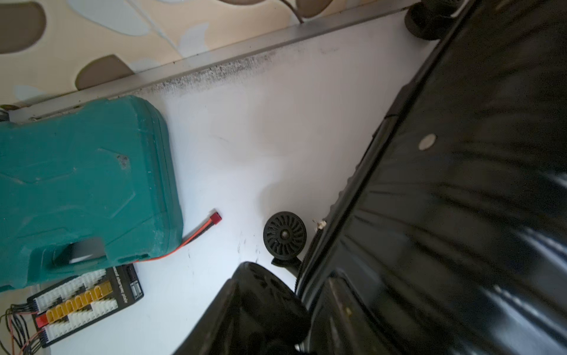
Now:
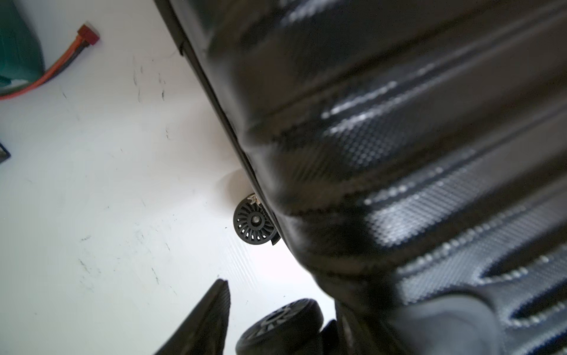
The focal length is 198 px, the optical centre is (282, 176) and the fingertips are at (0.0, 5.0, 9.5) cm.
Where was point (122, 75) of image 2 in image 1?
[230, 244]
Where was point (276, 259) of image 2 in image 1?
out of view
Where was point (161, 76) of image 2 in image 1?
[257, 247]
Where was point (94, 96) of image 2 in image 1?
[208, 258]
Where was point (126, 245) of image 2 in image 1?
out of view
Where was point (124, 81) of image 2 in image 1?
[230, 248]
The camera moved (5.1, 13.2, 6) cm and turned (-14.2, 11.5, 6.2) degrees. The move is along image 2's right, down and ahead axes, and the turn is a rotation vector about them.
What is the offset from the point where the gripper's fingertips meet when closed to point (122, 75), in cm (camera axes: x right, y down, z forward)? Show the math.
Same point in image 1: (230, 244)
Lens distortion: small, but non-square pixels can throw off triangulation
Depth by eye: about 21.2 cm
Right of the camera: about -17.2 cm
Down from the camera: about -10.1 cm
Offset = (right, down, depth) - fingertips = (-17.2, -10.1, 21.2) - (0.0, 5.0, 9.5) = (-17.2, -15.1, 11.7) cm
Would the fingertips close on that exact spot? no
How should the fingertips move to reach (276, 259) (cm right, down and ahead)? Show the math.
Same point in image 1: out of view, so can't triangulate
Depth by eye: about 27.9 cm
Right of the camera: about -0.9 cm
Down from the camera: about 10.9 cm
Offset = (right, down, depth) - fingertips = (-0.9, 10.9, 27.9) - (0.0, 5.0, 9.5) = (-0.9, 5.9, 18.4) cm
Would the fingertips close on that exact spot? no
